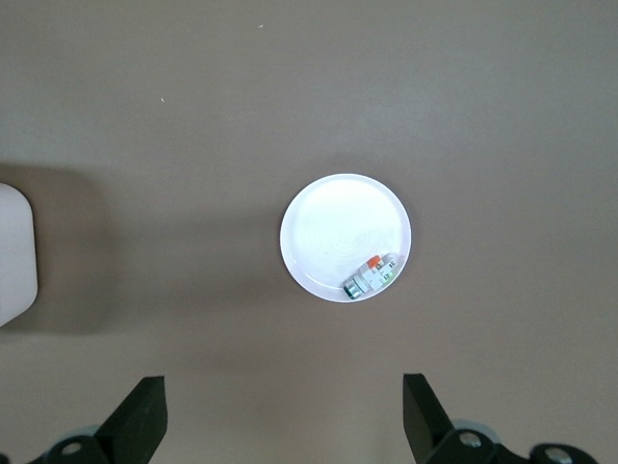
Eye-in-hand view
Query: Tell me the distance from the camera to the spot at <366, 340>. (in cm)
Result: Approx. 60.9 cm
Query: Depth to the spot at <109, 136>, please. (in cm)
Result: Approx. 56.9 cm
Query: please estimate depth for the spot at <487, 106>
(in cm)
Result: Approx. 54.8 cm
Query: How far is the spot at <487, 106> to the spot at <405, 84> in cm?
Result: Approx. 11.7 cm
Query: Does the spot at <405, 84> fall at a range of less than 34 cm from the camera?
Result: No
